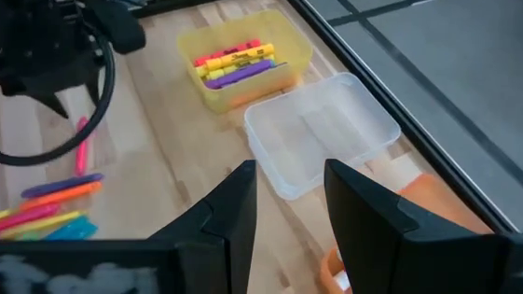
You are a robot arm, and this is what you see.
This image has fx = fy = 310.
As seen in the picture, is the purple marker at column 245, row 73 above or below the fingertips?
Above.
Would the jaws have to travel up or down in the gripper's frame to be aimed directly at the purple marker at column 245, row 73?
Down.
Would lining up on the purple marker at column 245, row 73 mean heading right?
No.
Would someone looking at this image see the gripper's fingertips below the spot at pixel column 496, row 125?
Yes.
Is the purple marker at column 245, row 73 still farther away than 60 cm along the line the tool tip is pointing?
No.
